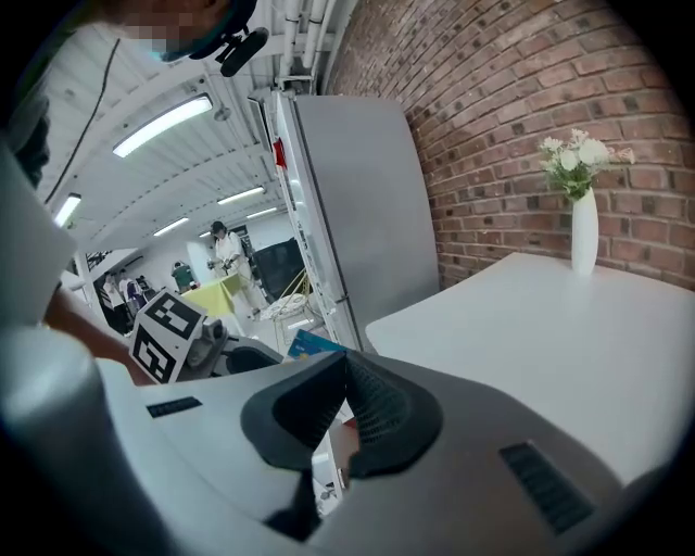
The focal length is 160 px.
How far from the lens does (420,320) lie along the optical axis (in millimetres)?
298

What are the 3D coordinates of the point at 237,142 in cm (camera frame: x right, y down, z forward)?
(-196.6, -237.9, 215.6)

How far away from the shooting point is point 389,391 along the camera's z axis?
6.1cm

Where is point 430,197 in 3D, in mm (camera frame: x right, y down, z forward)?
(427, -401, 748)

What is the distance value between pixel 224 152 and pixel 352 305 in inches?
146.88

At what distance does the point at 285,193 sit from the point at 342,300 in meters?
0.869

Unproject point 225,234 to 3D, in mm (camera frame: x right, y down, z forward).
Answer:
(-1922, -654, 2229)

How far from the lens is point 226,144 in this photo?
208.0 cm

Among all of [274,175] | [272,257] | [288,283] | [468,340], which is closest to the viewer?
[468,340]

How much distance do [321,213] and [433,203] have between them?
581mm

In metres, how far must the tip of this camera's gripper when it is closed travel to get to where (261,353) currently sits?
0.147

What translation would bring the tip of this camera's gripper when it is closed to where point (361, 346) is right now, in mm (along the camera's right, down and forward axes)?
(72, 277, 618)

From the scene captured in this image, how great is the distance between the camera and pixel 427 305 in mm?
338

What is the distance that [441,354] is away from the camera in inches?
8.25

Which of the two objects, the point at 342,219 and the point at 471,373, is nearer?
the point at 471,373

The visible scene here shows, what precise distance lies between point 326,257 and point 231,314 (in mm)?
1970

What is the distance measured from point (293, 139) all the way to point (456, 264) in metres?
0.891

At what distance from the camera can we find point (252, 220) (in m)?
4.521

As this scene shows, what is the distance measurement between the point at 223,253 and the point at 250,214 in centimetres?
285.5

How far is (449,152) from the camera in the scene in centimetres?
54.2

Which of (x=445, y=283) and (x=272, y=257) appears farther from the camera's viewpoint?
(x=272, y=257)

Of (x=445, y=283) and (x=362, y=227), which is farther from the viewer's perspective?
(x=445, y=283)

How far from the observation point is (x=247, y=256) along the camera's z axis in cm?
258.3

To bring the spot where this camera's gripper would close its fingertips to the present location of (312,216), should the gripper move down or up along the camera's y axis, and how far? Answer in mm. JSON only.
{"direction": "up", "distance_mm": 259}

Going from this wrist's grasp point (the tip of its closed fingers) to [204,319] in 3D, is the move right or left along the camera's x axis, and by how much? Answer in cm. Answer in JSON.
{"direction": "left", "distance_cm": 16.5}

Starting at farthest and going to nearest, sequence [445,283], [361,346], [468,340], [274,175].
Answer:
[274,175]
[445,283]
[361,346]
[468,340]

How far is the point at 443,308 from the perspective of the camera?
309 millimetres
